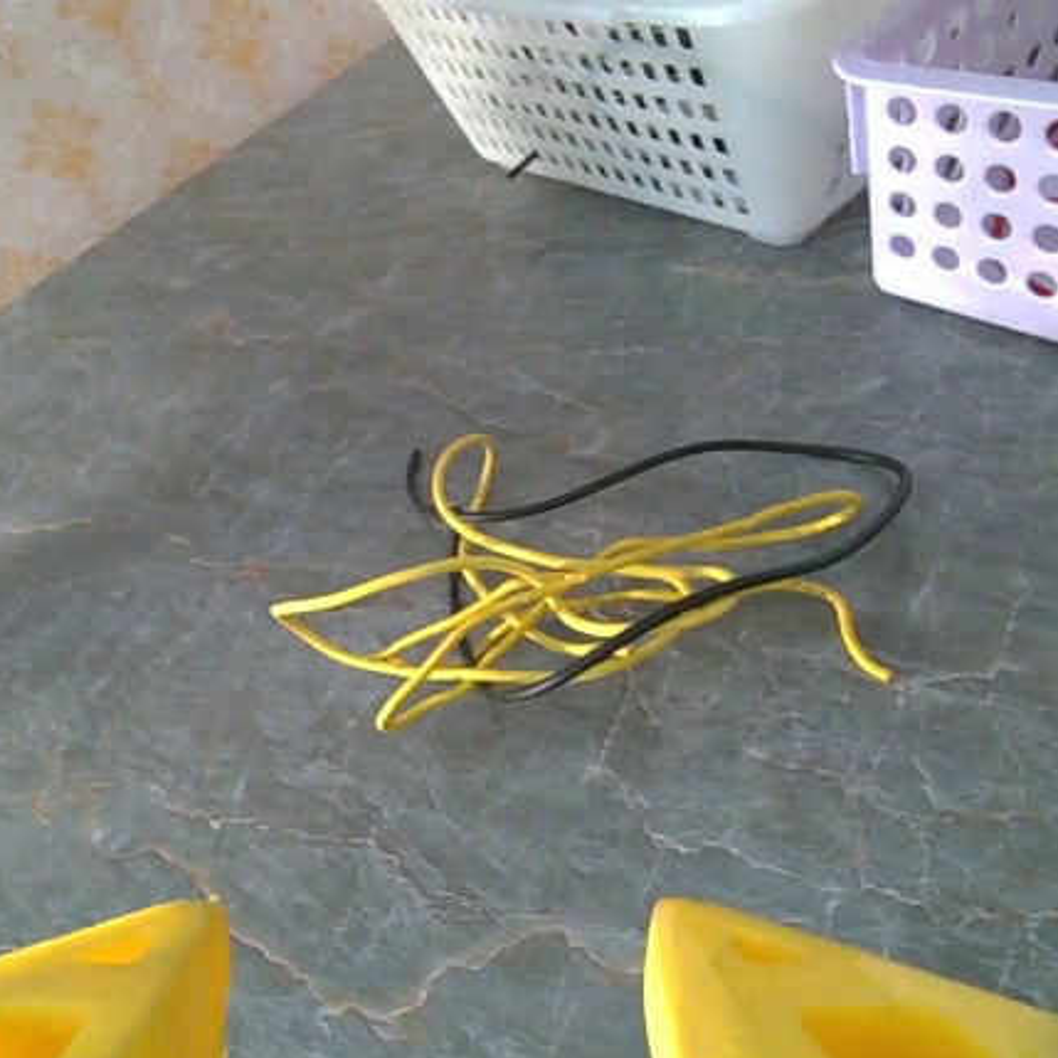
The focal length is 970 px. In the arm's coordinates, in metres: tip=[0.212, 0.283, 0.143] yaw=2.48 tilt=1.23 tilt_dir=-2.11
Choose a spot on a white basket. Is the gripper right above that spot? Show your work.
White basket: at (699, 109)
Going straight down, the gripper lands: below the image
Offset right in the image ≈ 0.071 m
Offset up in the image ≈ 0.296 m
Image right, in the arm's axes = (cos(yaw), sin(yaw)) = (cos(2.48), sin(2.48)) = (-0.789, 0.614)
Image up, in the arm's axes = (-sin(yaw), cos(yaw)) = (-0.614, -0.789)
Move = offset right × image right + offset up × image up = 0.071 × (-0.789, 0.614) + 0.296 × (-0.614, -0.789) = (-0.238, -0.190) m
Target = tip + move = (0.212, 0.283) + (-0.238, -0.190) = (-0.026, 0.093) m
Distance to move = √((-0.238)² + (-0.190)²) = 0.305 m
Lined up (within 0.02 m)? 0.305 ≥ 0.02, so no
